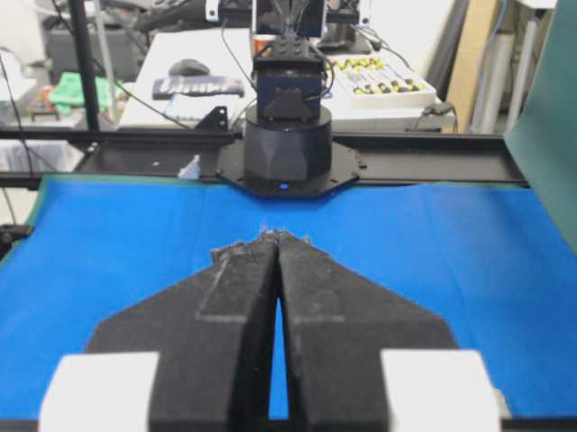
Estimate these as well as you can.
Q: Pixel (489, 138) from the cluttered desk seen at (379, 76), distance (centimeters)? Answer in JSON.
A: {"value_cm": 40.2}
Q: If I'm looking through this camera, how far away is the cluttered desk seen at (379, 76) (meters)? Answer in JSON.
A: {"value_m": 1.314}
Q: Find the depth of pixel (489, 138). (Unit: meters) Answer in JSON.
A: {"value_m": 0.985}
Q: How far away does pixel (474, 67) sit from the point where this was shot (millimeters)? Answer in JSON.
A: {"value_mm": 2919}
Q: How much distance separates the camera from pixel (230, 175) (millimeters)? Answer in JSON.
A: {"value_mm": 825}
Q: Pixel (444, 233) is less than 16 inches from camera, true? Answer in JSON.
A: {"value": false}
